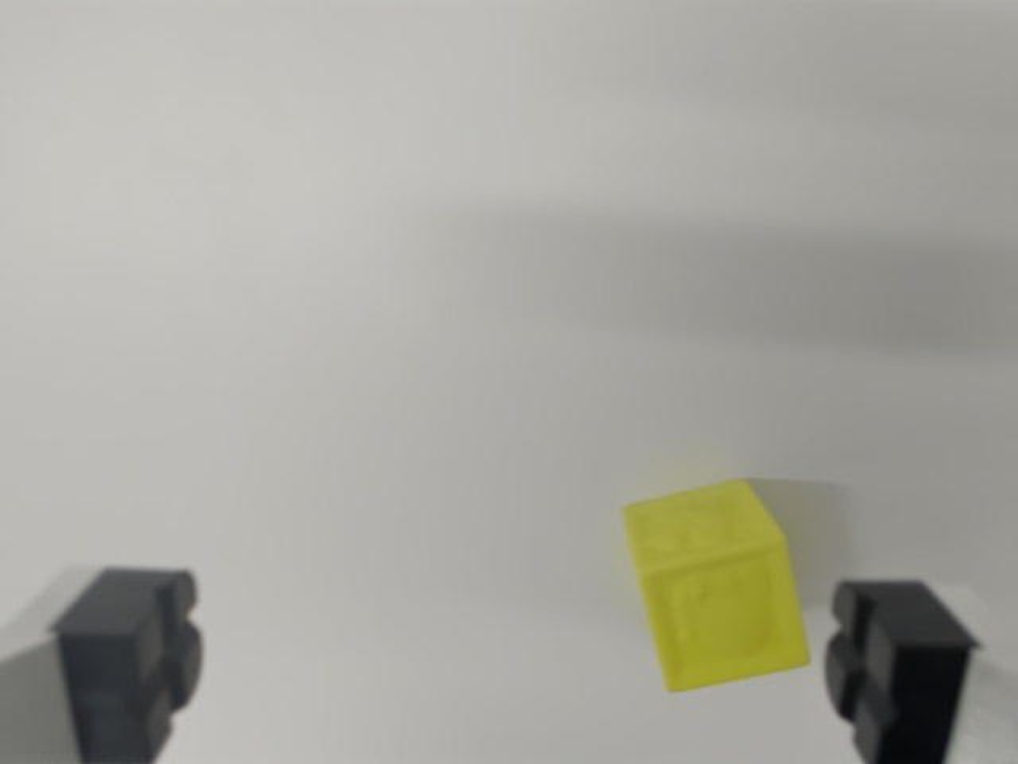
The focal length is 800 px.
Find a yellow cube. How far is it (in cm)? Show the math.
Position in the image: (708, 548)
Edges: (695, 491), (739, 678)
Span in the image = √((739 − 695)² + (678 − 491)²) = 192 px
Real span ≈ 7.3 cm
Distance from the camera = focal length × real span / span in the image = 800 × 7.3 / 192 = 30.4 cm
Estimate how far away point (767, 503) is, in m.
0.341
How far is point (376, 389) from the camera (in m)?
0.329
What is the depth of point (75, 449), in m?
0.338
